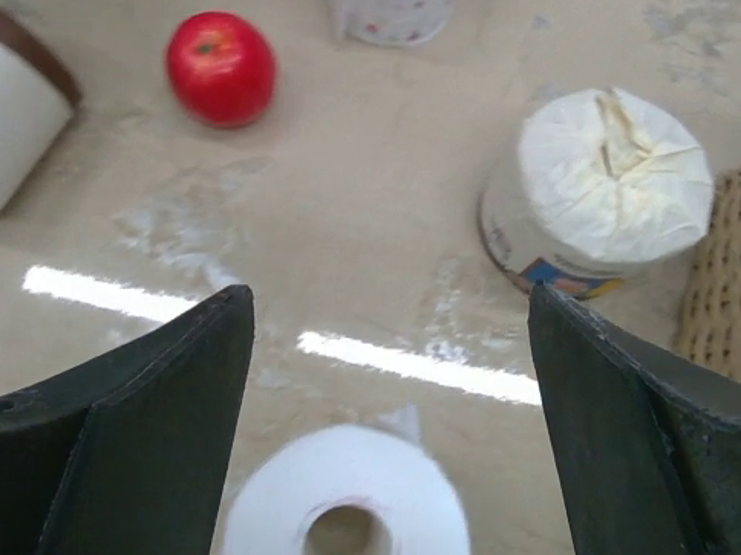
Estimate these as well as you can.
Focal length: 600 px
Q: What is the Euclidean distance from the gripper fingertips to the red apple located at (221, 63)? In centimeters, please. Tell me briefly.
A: About 29.9 centimetres.
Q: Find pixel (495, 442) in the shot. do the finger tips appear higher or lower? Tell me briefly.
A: In the shot, the finger tips appear higher than pixel (495, 442).
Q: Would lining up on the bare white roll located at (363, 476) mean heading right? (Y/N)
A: N
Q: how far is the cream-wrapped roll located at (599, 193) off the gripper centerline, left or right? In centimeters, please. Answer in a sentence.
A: That's 11.3 centimetres right.
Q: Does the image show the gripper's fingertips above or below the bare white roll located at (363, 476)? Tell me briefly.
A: The gripper's fingertips appear above the bare white roll located at (363, 476) in the image.
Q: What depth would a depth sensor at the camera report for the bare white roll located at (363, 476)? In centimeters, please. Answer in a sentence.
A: It's 27.5 centimetres away.
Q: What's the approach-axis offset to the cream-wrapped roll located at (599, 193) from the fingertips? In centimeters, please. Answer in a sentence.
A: The cream-wrapped roll located at (599, 193) is 14.1 centimetres ahead.
